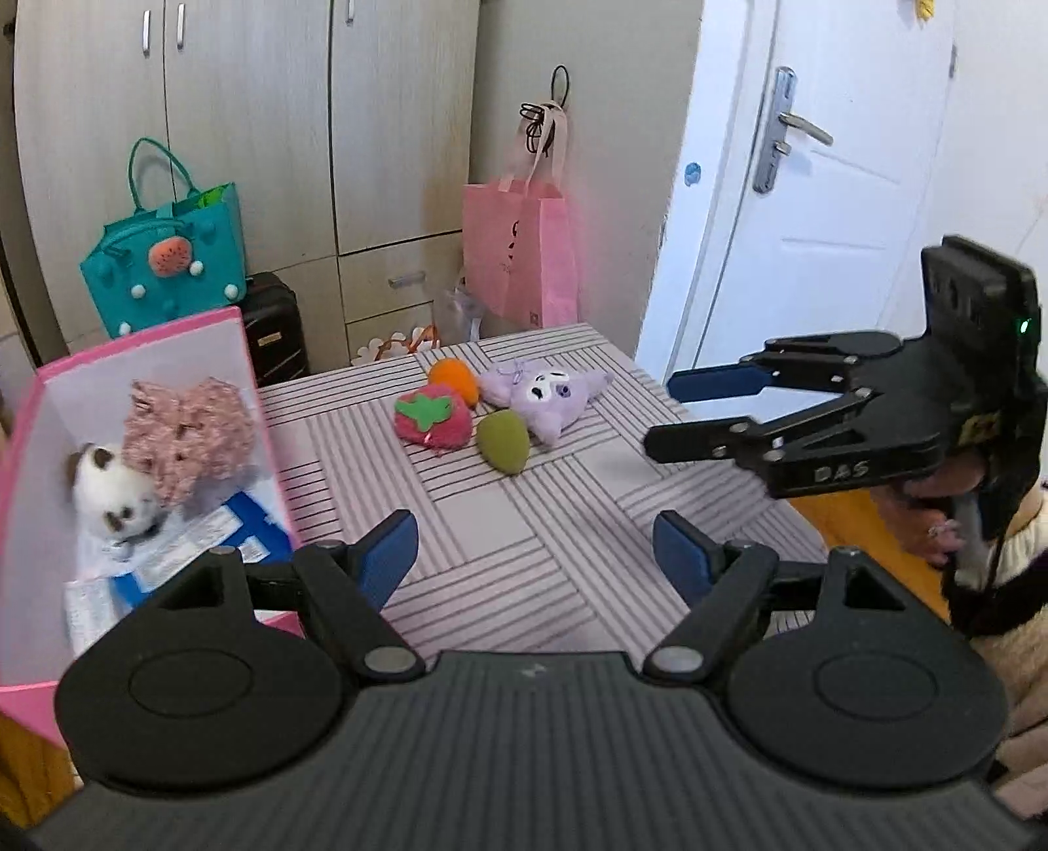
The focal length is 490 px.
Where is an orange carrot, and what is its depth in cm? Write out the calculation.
Position in the image: (453, 378)
Opposite edges: (434, 364), (480, 393)
Size in the image = √((480 - 434)² + (393 - 364)²) = 54 px
Actual size ≈ 5.0 cm
Depth = focal length × actual size / size in the image = 490 × 5.0 / 54 = 45.4 cm
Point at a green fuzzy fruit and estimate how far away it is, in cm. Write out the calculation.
Position in the image: (503, 444)
Opposite edges: (494, 411), (513, 476)
Size in the image = √((513 - 494)² + (476 - 411)²) = 68 px
Actual size ≈ 5.3 cm
Depth = focal length × actual size / size in the image = 490 × 5.3 / 68 = 38.2 cm
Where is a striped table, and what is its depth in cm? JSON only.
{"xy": [524, 524], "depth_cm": 35.2}
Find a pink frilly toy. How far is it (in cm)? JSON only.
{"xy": [187, 436], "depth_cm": 28.2}
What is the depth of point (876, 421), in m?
0.162
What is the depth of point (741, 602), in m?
0.075
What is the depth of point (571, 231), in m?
0.852
